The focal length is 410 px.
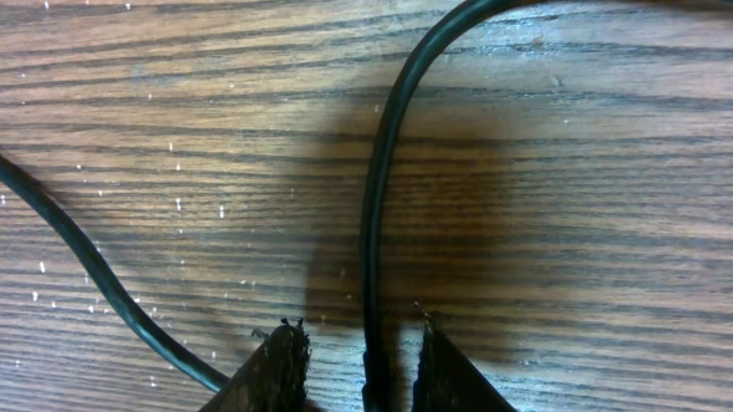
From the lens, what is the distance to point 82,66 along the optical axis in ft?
0.35

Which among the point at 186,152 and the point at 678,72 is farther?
the point at 186,152

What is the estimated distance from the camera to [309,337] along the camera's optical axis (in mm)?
109

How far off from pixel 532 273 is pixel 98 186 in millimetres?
117

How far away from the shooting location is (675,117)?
3.21 inches

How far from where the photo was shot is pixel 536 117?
87mm

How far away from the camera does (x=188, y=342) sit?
0.12 m

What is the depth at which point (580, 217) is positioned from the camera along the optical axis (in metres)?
0.09

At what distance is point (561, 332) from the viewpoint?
0.10 m

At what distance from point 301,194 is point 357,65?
3.4 centimetres

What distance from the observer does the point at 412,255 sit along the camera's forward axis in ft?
0.32

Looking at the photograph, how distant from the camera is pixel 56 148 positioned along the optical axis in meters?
0.11

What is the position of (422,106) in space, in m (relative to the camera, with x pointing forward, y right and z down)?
(0.091, 0.013, -0.023)

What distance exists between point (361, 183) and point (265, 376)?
0.05m

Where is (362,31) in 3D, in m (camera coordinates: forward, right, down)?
(0.090, -0.001, -0.039)

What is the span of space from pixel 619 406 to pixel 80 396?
6.19 inches

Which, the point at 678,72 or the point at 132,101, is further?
the point at 132,101

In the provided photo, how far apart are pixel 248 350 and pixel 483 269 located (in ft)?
0.22

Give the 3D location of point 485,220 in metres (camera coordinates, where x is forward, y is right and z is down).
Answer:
(0.093, 0.028, 0.003)

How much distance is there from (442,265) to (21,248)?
12.6 cm
